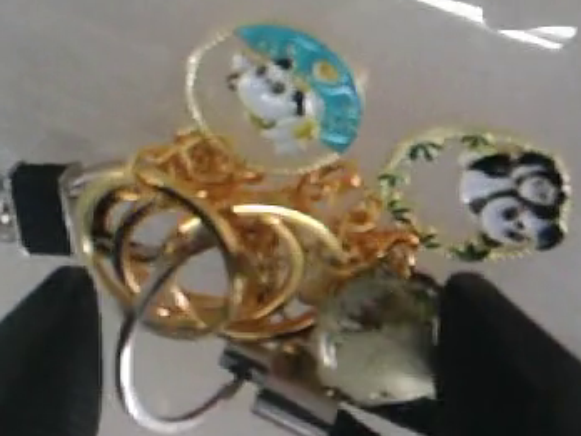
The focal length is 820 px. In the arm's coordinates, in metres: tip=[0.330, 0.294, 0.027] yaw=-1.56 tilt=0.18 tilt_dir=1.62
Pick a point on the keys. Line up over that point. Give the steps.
Keys: at (252, 229)
Spot straight below the gripper: (277, 329)
Offset right in the image ~ -0.005 m
Offset up in the image ~ 0.012 m
Image right, in the arm's axes = (cos(yaw), sin(yaw)) = (cos(-1.56), sin(-1.56)) = (0.011, -1.000)
Image up, in the arm's axes = (-sin(yaw), cos(yaw)) = (1.000, 0.011)
Move = offset right * image right + offset up * image up = -0.005 * (0.011, -1.000) + 0.012 * (1.000, 0.011) = (0.012, 0.005) m
Goal = tip + move = (0.330, 0.294) + (0.012, 0.005) = (0.342, 0.299) m
Length of the move = sqrt(0.012**2 + 0.005**2) = 0.013 m
Lined up to begin with (within 0.02 m)? 0.013 < 0.02, so yes
